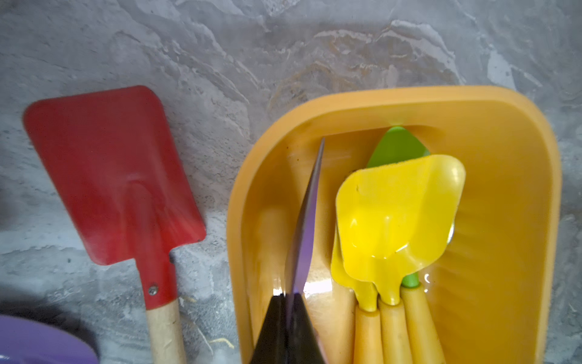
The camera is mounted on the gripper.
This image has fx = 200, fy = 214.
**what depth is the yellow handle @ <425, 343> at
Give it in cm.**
14.4

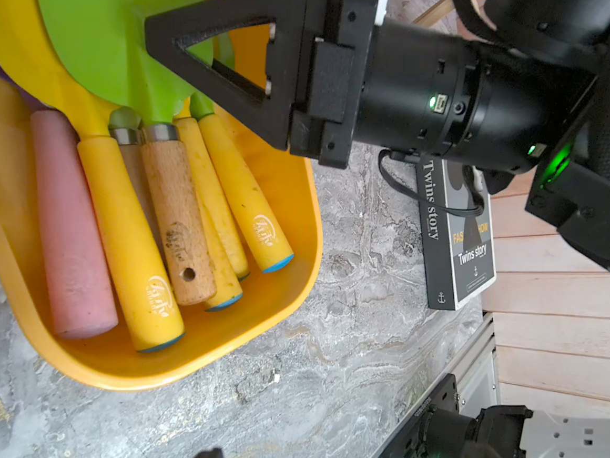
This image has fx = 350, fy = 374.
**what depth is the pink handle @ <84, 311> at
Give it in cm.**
15.5

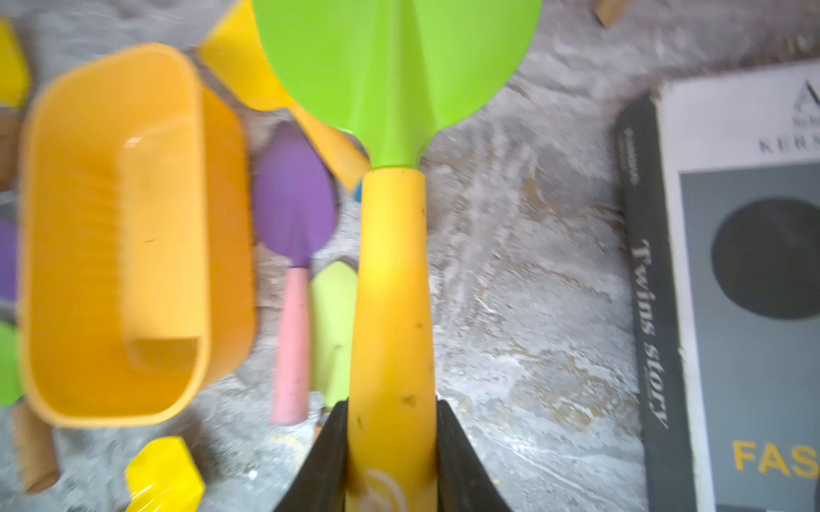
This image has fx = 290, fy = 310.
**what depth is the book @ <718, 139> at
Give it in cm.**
15.3

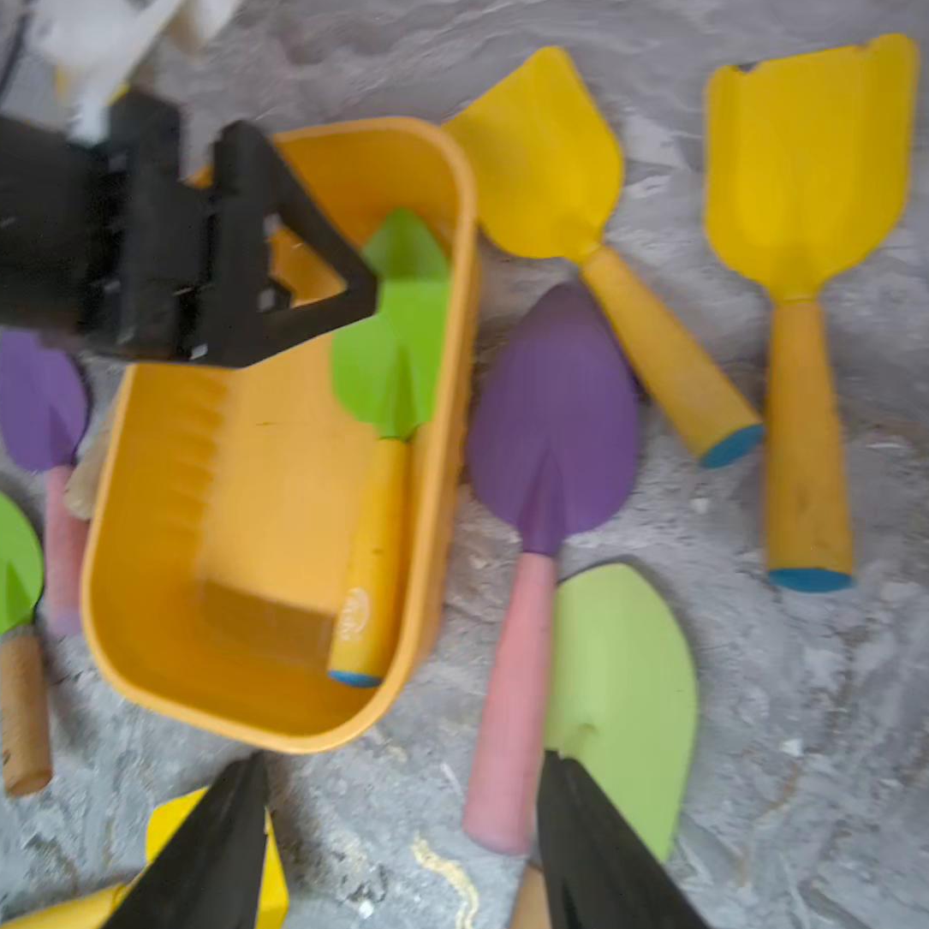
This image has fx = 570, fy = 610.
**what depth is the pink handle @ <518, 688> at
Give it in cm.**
22.3

